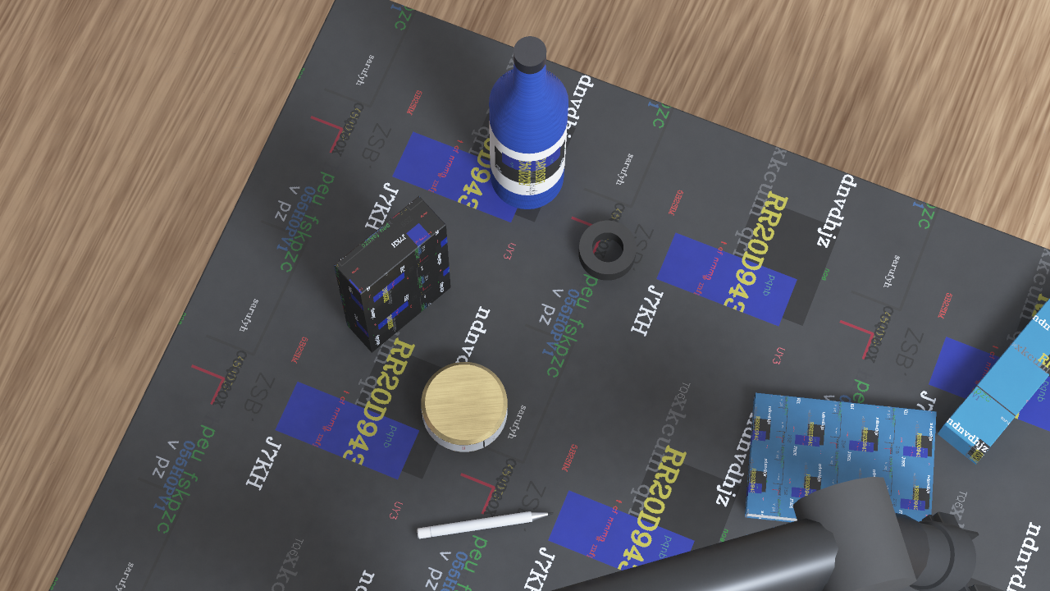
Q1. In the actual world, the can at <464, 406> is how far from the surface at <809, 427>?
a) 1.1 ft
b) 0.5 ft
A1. a

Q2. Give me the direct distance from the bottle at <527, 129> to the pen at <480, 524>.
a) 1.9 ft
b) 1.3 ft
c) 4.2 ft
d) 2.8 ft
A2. b

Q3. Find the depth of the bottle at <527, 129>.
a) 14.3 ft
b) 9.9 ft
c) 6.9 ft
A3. c

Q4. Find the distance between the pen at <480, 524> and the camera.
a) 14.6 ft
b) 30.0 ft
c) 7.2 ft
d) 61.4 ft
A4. c

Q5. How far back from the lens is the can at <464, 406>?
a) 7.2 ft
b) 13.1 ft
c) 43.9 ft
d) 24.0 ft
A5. a

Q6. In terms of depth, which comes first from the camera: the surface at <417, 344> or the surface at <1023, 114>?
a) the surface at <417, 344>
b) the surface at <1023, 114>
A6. a

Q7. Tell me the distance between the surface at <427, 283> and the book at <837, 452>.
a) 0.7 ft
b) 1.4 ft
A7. b

